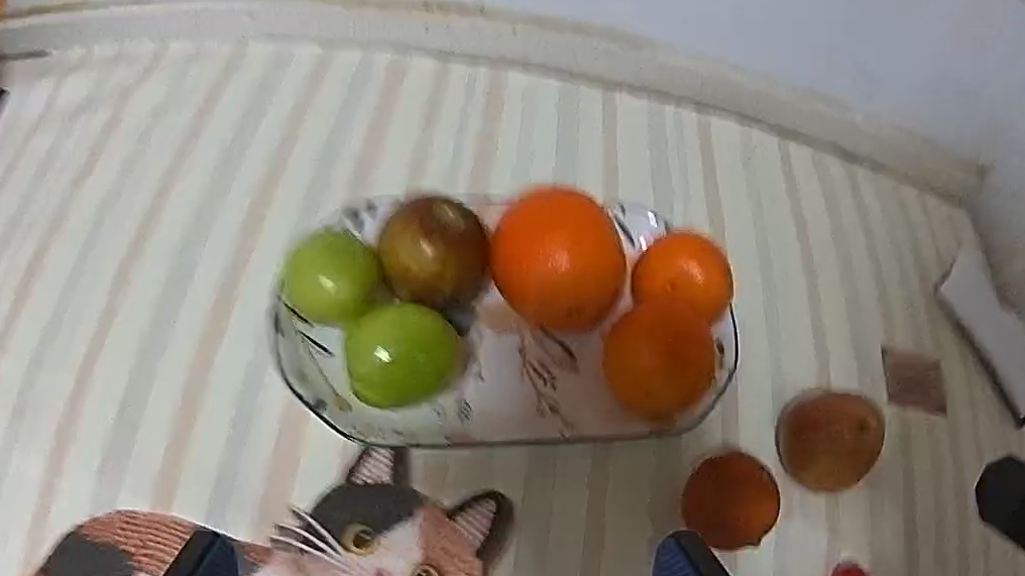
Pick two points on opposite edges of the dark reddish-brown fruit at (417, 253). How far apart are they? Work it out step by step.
Real size ≈ 6.1 cm
Opposite edges: (377, 253), (489, 253)
Size in pixels = 489 − 377 = 112 px
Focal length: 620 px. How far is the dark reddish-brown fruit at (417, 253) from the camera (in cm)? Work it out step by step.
Depth = focal length × real size ÷ size in pixels = 620 × 6.1 ÷ 112 = 33.8 cm
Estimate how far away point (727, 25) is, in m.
0.409
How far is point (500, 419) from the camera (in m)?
0.340
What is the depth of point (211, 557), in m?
0.101
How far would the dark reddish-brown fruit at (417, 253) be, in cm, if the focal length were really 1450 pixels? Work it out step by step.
Depth = focal length × real size ÷ size in pixels = 1450 × 6.1 ÷ 112 = 79.0 cm
